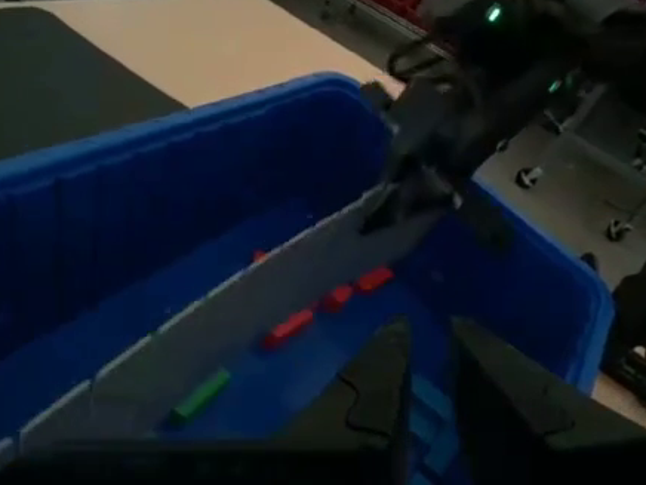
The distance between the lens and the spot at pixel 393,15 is 3.30 meters.
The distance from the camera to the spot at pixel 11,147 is 0.61 meters.
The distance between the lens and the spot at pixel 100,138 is 0.39 meters.
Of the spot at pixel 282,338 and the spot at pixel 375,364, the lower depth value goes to the spot at pixel 375,364.
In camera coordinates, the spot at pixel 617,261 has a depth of 2.41 meters.
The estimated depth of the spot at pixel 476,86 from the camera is 0.36 meters.
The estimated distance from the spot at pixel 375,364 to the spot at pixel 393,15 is 3.62 meters.
